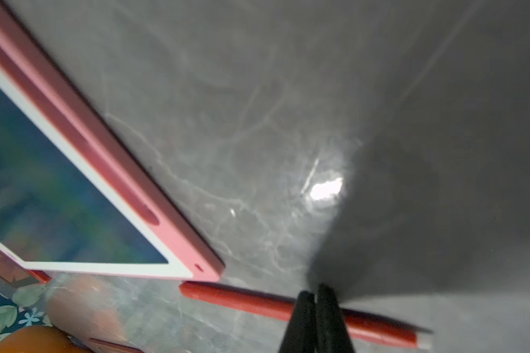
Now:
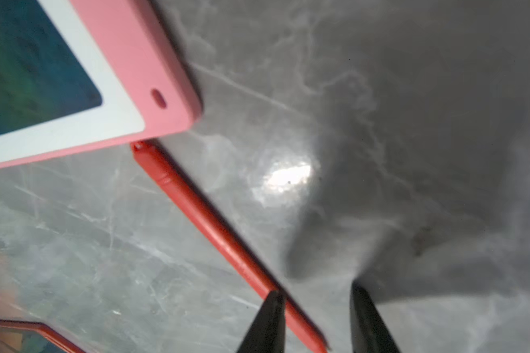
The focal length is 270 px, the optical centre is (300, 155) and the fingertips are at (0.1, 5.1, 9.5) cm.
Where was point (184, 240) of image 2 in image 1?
[227, 321]
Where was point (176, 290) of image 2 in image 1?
[227, 347]
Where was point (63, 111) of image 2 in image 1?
[146, 261]
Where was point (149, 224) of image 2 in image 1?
[204, 311]
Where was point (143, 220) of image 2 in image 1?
[200, 308]
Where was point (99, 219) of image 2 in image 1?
[172, 302]
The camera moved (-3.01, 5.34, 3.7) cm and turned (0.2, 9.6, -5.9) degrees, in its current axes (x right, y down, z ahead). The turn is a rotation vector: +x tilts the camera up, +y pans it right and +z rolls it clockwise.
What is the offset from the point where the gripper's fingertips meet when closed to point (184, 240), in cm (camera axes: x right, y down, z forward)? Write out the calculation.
Match in image 1: (227, 321)
Lens distortion: small, but non-square pixels can throw off triangulation
Depth by eye ≈ 11.4 cm
Right of the camera ≈ -4.9 cm
Down from the camera ≈ 3.4 cm
From the fingertips = (right, down, depth) - fingertips = (-4.9, 3.4, 11.4) - (0.1, 5.1, 9.5) = (-5.0, -1.7, 1.9) cm
Between the fingers? no
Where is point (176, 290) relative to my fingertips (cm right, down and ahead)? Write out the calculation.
Match in image 1: (227, 347)
Lens distortion: small, but non-square pixels can throw off triangulation
Depth by eye ≈ 14.2 cm
Right of the camera ≈ -6.5 cm
Down from the camera ≈ 6.6 cm
From the fingertips = (right, down, depth) - fingertips = (-6.5, 6.6, 14.2) - (0.1, 5.1, 9.5) = (-6.6, 1.5, 4.7) cm
Between the fingers? no
